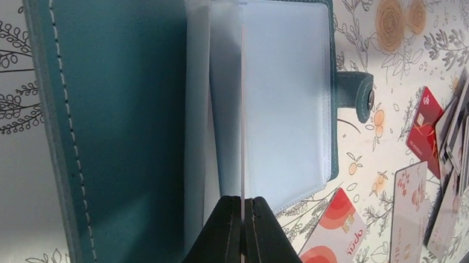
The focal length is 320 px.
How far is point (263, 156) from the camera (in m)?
0.143
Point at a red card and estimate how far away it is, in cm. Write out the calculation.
Pixel: (420, 140)
Edge pixels: (423, 161), (427, 88)
Size in the image = √((427 - 423)² + (161 - 88)²) = 73 px
Actual size ≈ 6.3 cm
Depth = focal length × actual size / size in the image = 320 × 6.3 / 73 = 27.6 cm
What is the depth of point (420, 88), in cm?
25.9
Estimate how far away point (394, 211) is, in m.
0.249
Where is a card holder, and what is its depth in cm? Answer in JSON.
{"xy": [118, 41], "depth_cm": 9.8}
